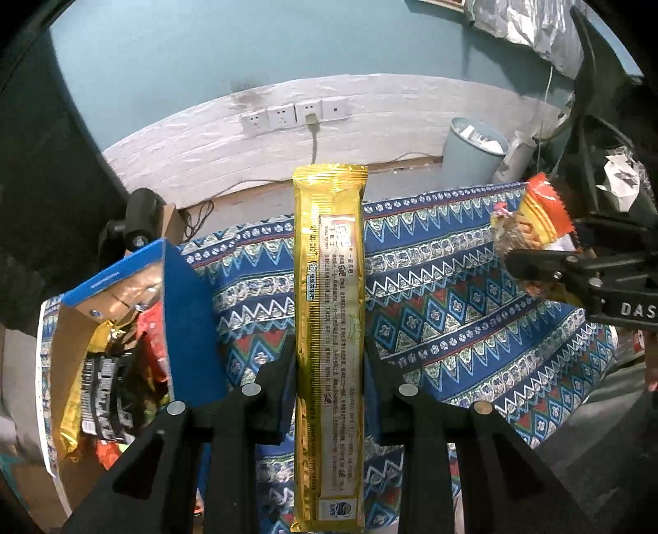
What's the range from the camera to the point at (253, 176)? approx. 83.8cm
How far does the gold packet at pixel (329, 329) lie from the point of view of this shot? approx. 10.4cm
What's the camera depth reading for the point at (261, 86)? approx. 55.7cm
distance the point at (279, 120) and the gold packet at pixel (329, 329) approx. 78.3cm
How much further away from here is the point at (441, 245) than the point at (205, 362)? approx. 12.1cm
